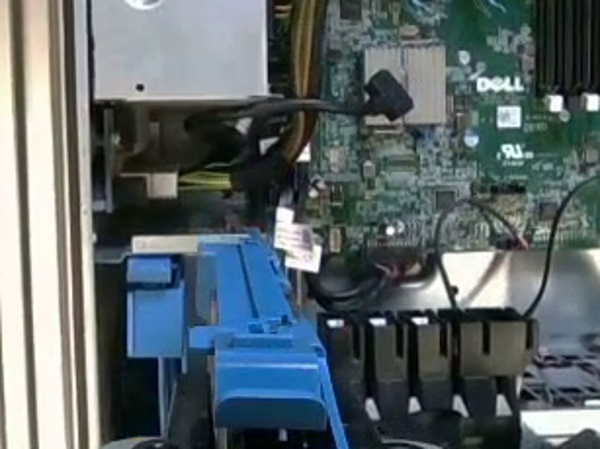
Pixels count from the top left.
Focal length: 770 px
(1) Report the depth value at the spot at pixel (x=458, y=389).
Solution: 0.380 m
(2) Is the spot at pixel (x=513, y=328) farther from the camera than the spot at pixel (x=425, y=200), or is it the other way around?
Solution: the spot at pixel (x=425, y=200)
(3) What's the straight distance from the spot at pixel (x=69, y=118) over to the spot at pixel (x=513, y=328)?
Solution: 0.230 m
(4) am i right that the spot at pixel (x=223, y=125) is further from camera than the spot at pixel (x=323, y=403)
(Y/N)
Solution: Y
(5) Estimate how far the spot at pixel (x=231, y=159) lies from the spot at pixel (x=425, y=200) in the physical scene.
Solution: 0.112 m
